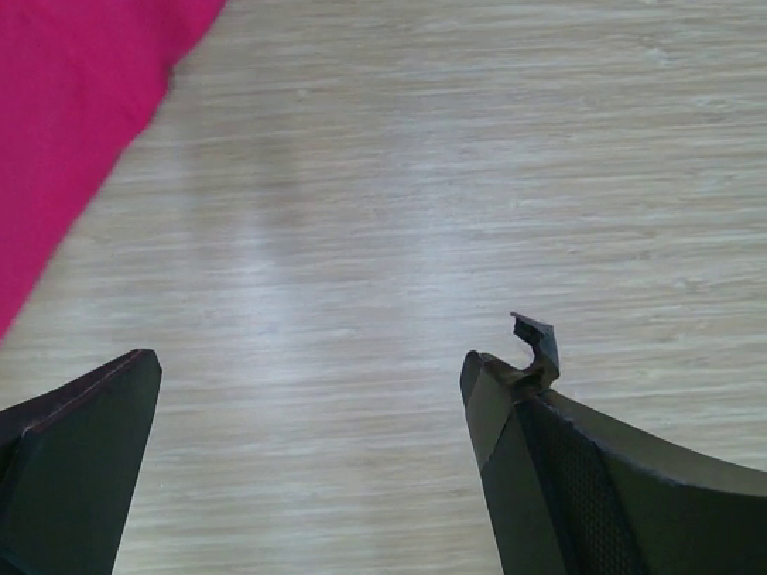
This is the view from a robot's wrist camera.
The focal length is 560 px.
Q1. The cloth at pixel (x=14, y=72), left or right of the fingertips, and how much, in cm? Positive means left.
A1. +14.3

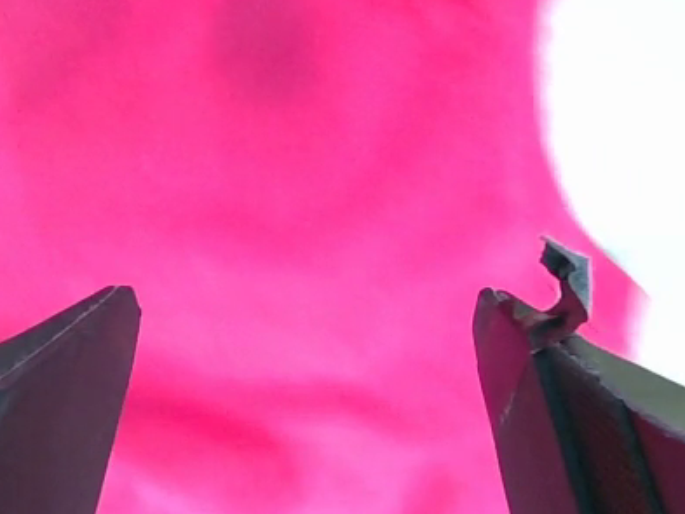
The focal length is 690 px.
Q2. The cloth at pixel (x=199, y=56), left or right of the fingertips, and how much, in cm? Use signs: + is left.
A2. +2.8

